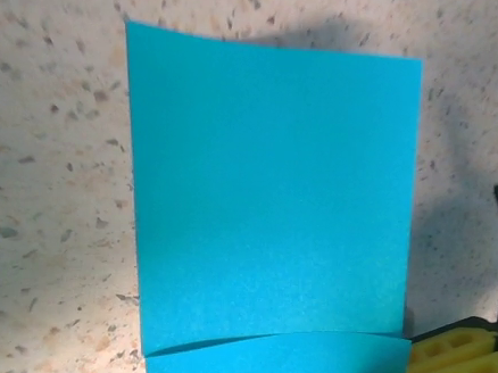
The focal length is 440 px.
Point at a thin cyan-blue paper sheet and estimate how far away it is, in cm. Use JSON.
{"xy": [274, 154], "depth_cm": 14.0}
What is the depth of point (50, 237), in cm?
11.0
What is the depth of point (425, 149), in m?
0.21
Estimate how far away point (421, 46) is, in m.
0.20
